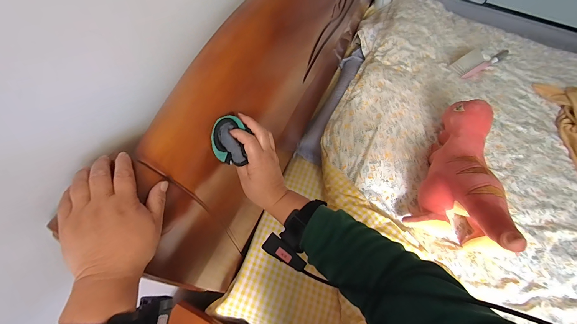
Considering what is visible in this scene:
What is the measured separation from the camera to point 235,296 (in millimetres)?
714

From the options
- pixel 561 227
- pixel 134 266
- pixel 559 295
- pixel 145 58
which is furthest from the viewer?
pixel 145 58

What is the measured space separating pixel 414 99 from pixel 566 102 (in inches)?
26.12

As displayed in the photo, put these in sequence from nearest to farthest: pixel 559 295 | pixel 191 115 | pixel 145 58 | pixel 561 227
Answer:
1. pixel 191 115
2. pixel 559 295
3. pixel 561 227
4. pixel 145 58

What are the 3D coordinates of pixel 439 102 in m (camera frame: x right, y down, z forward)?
(0.614, -0.242, 1.059)

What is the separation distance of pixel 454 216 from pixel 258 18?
820mm

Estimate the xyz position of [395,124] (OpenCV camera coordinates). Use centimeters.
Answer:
(39.6, -13.9, 96.9)

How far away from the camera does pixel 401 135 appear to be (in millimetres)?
970

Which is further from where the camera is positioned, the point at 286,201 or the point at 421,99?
the point at 421,99

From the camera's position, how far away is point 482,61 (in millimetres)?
1164

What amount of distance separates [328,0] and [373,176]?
0.538 meters

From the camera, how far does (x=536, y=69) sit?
1.179 metres

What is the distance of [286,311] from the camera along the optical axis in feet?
2.314

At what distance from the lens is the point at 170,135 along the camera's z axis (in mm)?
347

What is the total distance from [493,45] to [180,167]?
1530 mm

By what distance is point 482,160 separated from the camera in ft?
2.600

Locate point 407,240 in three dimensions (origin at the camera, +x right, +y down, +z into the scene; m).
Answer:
(0.351, 0.232, 0.769)

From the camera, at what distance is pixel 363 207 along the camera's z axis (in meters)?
0.795

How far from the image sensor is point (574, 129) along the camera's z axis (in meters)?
1.015

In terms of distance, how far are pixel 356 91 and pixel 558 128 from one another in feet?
2.720

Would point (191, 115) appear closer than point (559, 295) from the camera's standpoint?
Yes

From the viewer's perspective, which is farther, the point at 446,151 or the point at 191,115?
the point at 446,151

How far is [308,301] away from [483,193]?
1.787 ft
